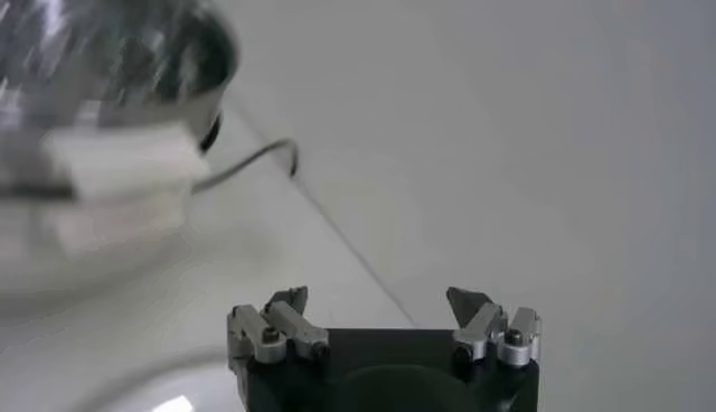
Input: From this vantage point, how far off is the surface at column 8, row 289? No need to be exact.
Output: 12in
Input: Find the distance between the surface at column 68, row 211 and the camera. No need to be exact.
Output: 10in
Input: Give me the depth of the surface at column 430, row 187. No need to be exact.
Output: 16in
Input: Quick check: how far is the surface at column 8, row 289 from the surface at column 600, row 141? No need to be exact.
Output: 20in
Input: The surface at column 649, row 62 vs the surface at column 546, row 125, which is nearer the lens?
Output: the surface at column 649, row 62
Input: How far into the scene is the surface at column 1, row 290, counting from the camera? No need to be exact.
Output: 12in
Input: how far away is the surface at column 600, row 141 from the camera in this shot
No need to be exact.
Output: 12in
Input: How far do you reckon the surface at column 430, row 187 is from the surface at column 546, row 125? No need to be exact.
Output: 5in
